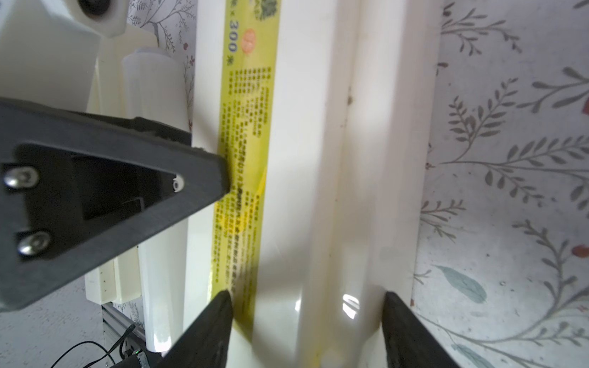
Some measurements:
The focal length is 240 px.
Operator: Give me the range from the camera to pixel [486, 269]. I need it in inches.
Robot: Approximately 4.9 in.
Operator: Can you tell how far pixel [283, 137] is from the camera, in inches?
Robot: Approximately 3.4 in.
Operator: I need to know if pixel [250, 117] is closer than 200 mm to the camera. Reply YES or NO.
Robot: YES.
